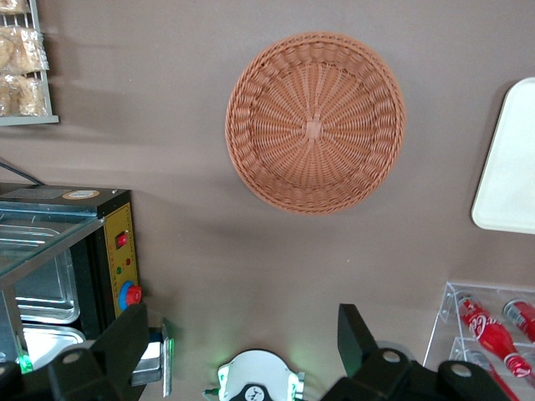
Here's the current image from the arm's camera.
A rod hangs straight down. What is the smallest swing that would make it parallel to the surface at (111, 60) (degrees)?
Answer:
90
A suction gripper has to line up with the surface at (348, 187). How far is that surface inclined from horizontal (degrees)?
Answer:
54
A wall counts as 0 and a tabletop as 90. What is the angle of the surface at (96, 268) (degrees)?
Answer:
54
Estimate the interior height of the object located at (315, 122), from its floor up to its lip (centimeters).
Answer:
5
